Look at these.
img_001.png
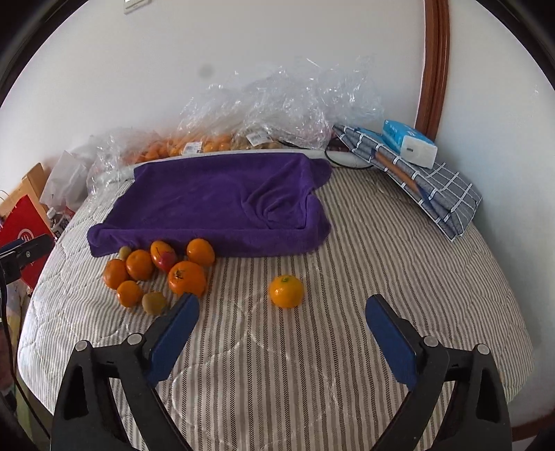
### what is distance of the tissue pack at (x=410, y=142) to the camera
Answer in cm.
33.9

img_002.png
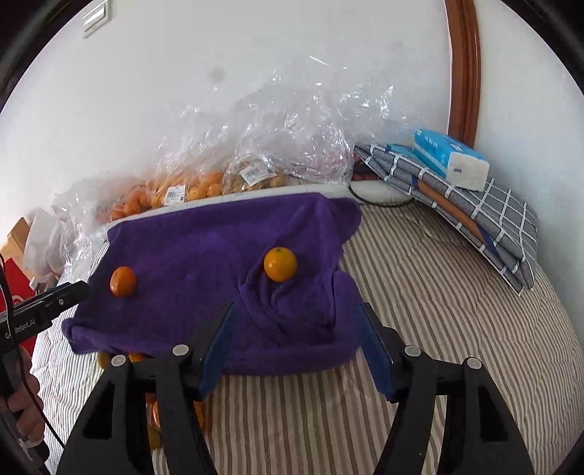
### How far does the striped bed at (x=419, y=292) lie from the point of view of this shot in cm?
20.6

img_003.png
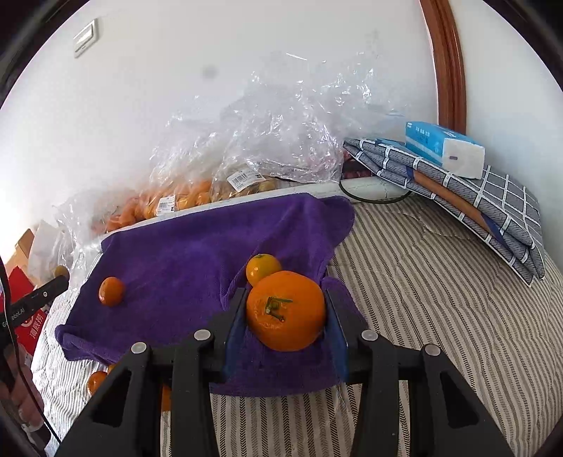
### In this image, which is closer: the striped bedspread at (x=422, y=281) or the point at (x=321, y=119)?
striped bedspread at (x=422, y=281)

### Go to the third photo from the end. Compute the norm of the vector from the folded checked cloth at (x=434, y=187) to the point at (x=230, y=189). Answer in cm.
33.3

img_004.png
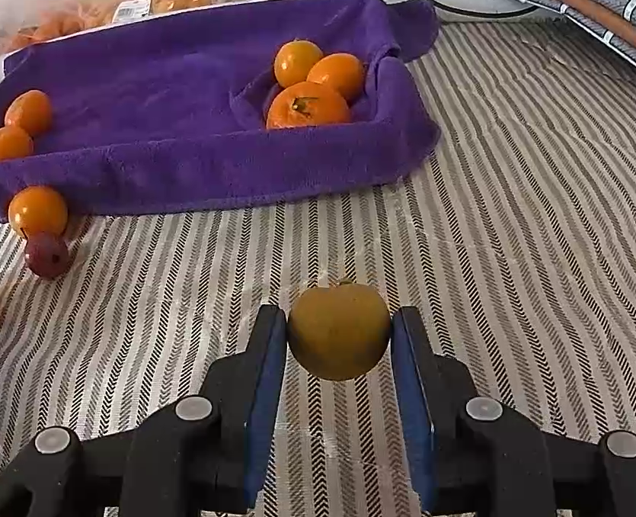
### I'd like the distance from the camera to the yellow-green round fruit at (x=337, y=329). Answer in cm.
11.5

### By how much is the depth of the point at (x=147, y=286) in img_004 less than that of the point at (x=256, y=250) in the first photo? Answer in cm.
4.7

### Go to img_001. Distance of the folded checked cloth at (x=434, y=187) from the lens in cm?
26.9

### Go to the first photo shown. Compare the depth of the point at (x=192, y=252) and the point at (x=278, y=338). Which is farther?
point at (x=192, y=252)

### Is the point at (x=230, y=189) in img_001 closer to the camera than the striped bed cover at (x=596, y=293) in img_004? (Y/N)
N.

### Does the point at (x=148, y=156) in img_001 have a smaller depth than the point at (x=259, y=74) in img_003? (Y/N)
N.

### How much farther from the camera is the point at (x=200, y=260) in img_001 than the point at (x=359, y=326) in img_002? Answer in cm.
12.3

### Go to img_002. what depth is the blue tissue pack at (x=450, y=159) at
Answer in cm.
25.4

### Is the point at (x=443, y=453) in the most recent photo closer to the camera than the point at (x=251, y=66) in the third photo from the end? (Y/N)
Y.

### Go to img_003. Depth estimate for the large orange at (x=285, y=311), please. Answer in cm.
9.4

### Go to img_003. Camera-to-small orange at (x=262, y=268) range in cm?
18.3

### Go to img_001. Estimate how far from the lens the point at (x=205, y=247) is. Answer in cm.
23.0

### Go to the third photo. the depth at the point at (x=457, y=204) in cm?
18.1

